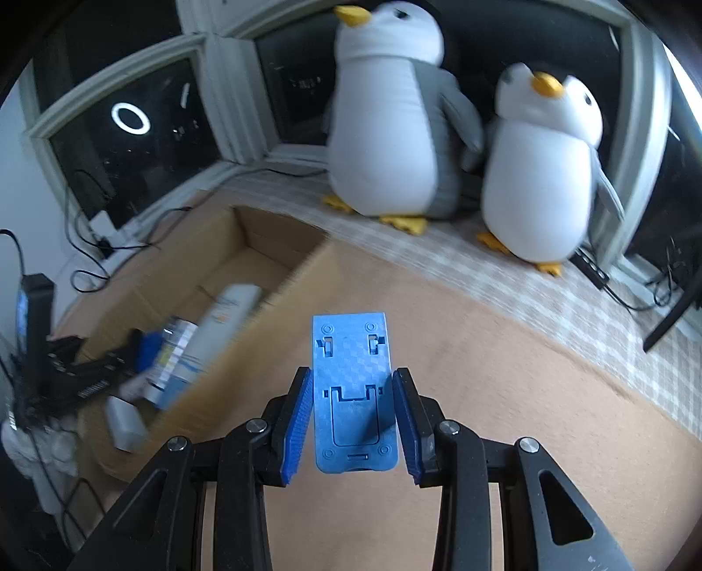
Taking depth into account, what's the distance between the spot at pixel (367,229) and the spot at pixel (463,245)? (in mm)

~113 millimetres

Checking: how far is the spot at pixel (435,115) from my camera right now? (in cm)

~21.5 centimetres

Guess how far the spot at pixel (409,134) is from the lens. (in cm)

~22.7 centimetres

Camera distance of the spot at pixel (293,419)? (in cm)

~8.2 centimetres

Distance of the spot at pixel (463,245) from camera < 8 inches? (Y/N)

N

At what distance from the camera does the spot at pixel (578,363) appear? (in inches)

~6.7 inches

